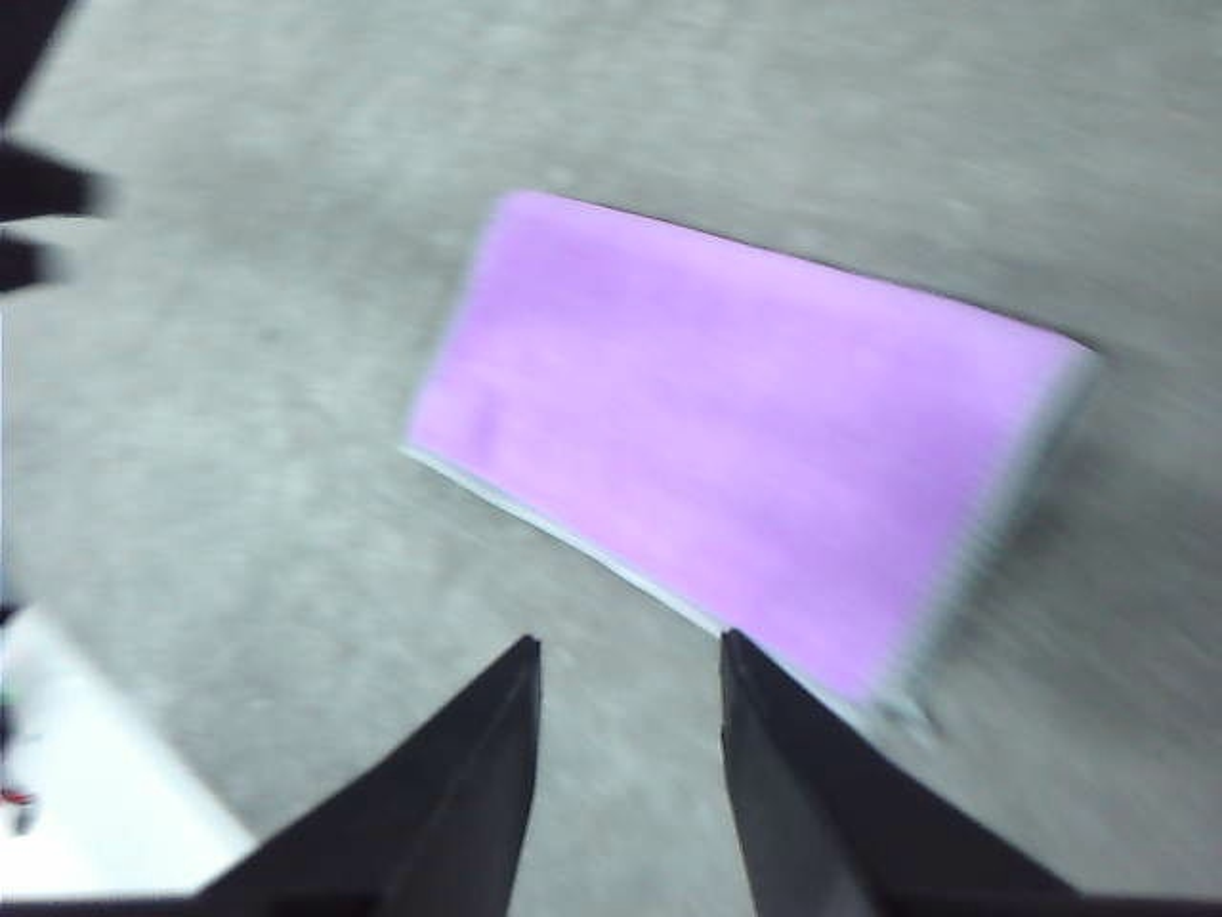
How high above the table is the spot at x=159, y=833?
0.0 cm
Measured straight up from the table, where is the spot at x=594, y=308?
1.6 cm
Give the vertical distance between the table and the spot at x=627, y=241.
1.7 cm
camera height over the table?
26.0 cm
